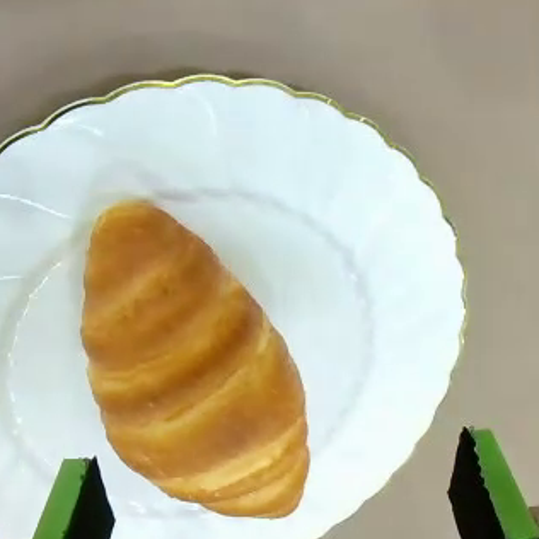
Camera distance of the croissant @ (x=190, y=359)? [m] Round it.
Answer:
0.18m.
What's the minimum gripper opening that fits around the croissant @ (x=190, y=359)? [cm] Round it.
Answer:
6cm.
